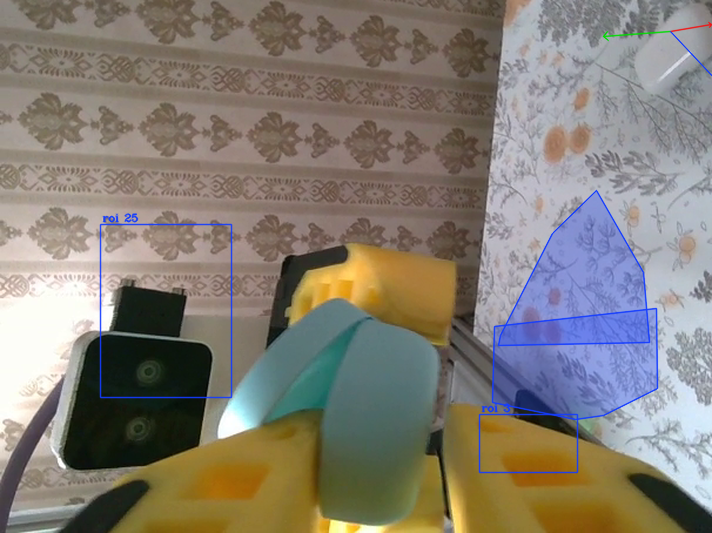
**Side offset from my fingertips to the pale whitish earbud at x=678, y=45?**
21.3 centimeters right

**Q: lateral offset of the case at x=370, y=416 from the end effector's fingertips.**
0.3 centimeters left

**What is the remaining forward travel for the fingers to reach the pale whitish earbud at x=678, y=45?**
about 28.2 centimeters

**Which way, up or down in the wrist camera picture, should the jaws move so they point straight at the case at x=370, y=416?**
up

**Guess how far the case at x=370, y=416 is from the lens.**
about 8.1 centimeters

